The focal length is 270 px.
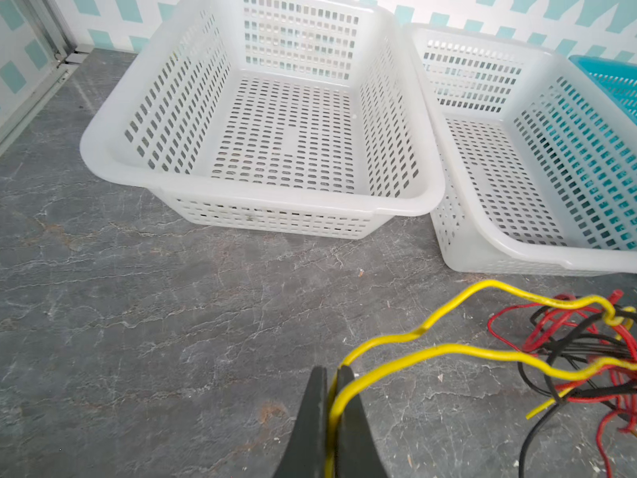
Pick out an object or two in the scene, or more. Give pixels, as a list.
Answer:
- thin yellow cable [456,349]

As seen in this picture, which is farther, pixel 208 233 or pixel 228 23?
pixel 228 23

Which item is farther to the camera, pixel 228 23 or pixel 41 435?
pixel 228 23

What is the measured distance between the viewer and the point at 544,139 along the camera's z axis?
386 millimetres

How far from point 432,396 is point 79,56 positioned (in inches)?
25.50

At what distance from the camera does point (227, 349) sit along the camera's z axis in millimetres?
226

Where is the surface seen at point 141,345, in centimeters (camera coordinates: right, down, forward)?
(-14.1, 7.9, 21.9)

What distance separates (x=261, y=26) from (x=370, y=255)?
34.9 centimetres

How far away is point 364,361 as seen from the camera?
0.235 meters

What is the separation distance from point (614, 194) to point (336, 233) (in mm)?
326

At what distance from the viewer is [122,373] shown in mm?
208

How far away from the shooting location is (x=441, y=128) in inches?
9.47

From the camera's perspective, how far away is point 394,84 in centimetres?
29.7

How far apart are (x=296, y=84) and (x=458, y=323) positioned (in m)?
0.386

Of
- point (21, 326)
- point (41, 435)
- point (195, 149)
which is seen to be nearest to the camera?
point (41, 435)

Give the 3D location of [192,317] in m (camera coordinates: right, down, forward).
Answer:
(-0.108, 0.063, 0.235)

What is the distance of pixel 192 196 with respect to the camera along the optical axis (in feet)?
0.561

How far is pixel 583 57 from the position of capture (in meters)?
0.393
